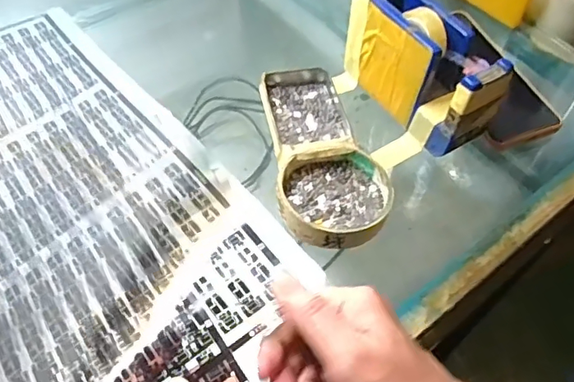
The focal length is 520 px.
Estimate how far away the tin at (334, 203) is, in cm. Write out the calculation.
Edge pixels: (276, 194), (392, 194)
Actual span ≈ 8.5 cm
Span in the image = 392 − 276 = 116 px
Depth = focal length × actual span / span in the image = 520 × 8.5 / 116 = 38.1 cm
